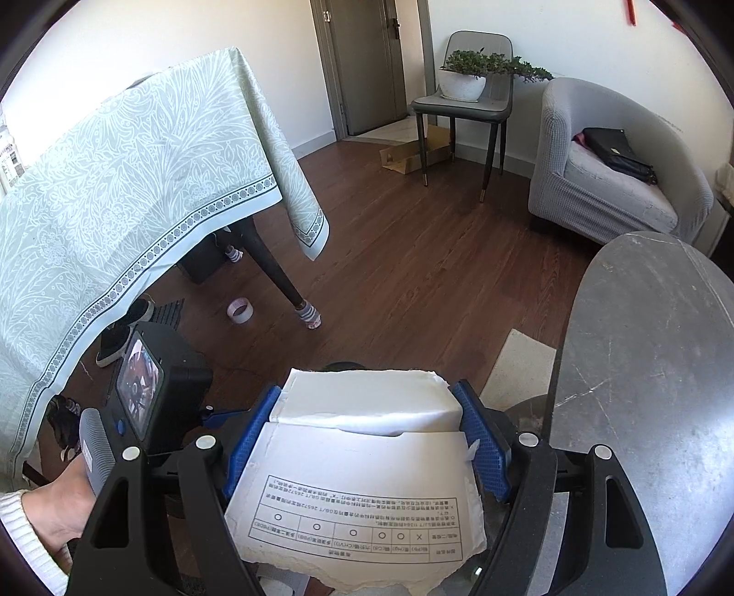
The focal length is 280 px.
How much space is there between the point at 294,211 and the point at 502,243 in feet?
2.593

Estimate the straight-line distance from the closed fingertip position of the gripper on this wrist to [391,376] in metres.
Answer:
0.012

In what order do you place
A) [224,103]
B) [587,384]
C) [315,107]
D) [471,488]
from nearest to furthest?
[471,488] < [587,384] < [224,103] < [315,107]

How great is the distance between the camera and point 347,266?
0.951 meters

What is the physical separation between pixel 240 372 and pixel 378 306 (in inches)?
17.50

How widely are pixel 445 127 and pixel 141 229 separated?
5.400ft

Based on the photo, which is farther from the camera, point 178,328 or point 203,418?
point 178,328

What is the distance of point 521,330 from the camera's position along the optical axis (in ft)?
2.298

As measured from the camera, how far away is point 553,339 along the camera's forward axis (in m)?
0.665

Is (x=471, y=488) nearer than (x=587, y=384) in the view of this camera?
Yes

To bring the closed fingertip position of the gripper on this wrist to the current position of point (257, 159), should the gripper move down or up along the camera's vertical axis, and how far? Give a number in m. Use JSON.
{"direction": "up", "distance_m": 0.263}

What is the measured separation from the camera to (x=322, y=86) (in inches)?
61.89

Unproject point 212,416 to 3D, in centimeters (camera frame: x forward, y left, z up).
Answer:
(22.1, 14.4, -10.0)

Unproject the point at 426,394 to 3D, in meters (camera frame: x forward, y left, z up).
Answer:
(0.113, -0.025, -0.036)

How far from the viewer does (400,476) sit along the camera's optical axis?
7.8 centimetres

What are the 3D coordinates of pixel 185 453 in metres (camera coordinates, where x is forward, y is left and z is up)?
(0.063, 0.054, -0.043)

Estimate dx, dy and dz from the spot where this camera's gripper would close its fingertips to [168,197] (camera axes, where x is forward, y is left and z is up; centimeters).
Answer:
(18.0, 28.7, 19.8)

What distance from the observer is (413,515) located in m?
0.065

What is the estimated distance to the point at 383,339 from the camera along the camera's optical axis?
75.3cm

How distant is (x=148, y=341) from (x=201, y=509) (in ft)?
0.438

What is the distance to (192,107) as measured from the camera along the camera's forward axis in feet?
0.846

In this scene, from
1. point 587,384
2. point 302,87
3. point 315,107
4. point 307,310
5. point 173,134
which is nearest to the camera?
point 587,384

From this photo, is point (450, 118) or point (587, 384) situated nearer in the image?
point (587, 384)

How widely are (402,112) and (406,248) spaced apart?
2053 millimetres

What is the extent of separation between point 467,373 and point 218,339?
2.455 feet

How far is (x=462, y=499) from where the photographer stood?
0.069 meters

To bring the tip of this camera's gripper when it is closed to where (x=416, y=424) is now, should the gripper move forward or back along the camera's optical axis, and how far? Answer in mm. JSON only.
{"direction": "back", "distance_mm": 31}
